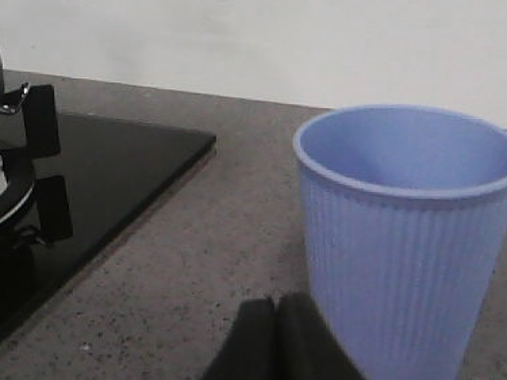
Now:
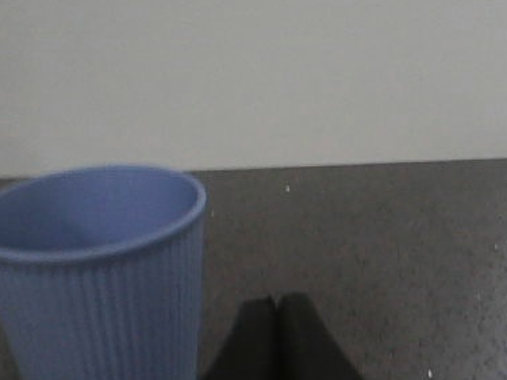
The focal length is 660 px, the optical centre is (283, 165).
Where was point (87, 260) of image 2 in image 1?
[416, 202]
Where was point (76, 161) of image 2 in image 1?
[327, 97]
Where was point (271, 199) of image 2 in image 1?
out of view
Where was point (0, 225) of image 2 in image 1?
[314, 151]
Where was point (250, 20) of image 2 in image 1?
out of view
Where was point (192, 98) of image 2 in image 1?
[454, 48]
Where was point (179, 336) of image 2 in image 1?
[476, 293]
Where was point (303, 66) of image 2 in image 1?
out of view
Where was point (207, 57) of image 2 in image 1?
[479, 7]
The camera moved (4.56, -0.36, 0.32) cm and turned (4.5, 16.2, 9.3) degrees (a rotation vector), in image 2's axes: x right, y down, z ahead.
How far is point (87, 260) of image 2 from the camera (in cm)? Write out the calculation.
Match in image 1: (416, 202)
Lens distortion: small
Without the rotation = (416, 202) rotated by (-4.5, -16.2, -9.3) degrees = (237, 247)
Parallax in x = 237 - 87 = 150 px
Pixels from centre = 237 - 283 = -46 px
Depth = (focal length × move right - pixels from centre × move ahead) / parallax = (660 × 4.56 - (-46) × 0.32) / 150 = (3009.6 - (-14.72)) / 150 = 3024.32 / 150 = 20.2 cm
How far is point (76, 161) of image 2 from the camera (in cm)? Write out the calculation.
Match in image 1: (327, 97)
Lens distortion: small
Without the rotation = (327, 97) rotated by (-4.5, -16.2, -9.3) degrees = (131, 157)
Parallax in x = 131 - 76 = 55 px
Pixels from centre = 131 - 283 = -152 px
Depth = (focal length × move right - pixels from centre × move ahead) / parallax = (660 × 4.56 - (-152) × 0.32) / 55 = (3009.6 - (-48.64)) / 55 = 3058.24 / 55 = 55.6 cm
